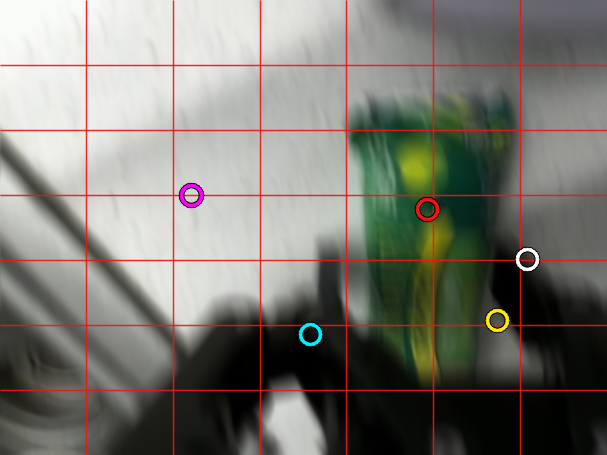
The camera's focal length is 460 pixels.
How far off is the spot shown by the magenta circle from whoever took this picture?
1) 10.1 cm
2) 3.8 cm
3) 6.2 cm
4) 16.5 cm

4

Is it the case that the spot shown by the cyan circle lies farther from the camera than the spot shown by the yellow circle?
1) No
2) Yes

1

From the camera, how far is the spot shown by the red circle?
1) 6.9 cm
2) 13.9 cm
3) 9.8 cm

2

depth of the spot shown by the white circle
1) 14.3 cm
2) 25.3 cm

1

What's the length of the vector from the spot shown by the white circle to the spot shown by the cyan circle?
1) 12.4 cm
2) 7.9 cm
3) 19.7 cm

2

